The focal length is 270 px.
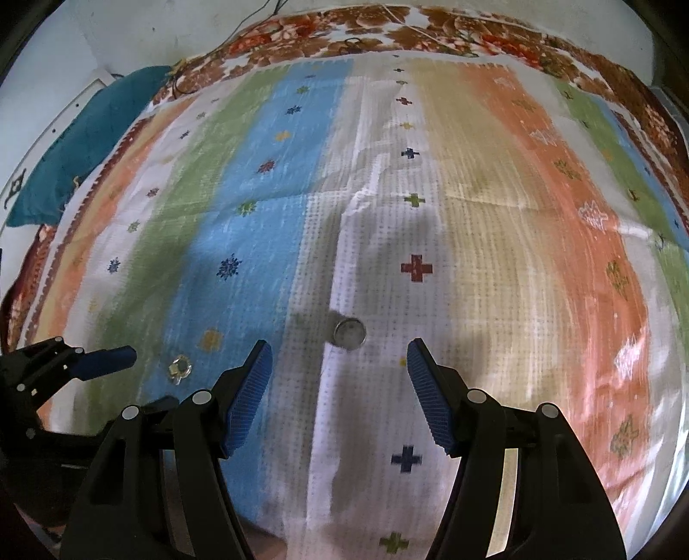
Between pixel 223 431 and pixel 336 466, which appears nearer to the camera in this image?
pixel 223 431

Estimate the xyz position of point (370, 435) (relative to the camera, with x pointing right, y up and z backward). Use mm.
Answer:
(15, -85, -129)

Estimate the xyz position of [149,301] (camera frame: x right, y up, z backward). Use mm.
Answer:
(-182, -19, -199)

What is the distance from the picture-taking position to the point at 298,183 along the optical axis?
0.726 ft

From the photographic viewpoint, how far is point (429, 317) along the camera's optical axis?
0.499 feet

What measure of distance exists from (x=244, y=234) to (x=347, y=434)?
17.0cm

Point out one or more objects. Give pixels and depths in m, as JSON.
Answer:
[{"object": "small round tin", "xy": [350, 333], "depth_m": 0.156}]

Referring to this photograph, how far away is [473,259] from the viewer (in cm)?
16.2

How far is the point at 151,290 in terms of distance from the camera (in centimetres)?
20.4

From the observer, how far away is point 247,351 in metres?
0.164

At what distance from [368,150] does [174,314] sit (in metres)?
0.226

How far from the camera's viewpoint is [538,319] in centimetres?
13.8

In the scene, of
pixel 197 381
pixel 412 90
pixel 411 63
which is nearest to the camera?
pixel 197 381

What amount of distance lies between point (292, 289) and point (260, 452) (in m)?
0.112

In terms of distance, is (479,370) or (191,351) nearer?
(479,370)

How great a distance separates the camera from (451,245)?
16.9 centimetres

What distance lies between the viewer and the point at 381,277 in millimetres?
169

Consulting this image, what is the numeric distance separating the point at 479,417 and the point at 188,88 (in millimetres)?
835
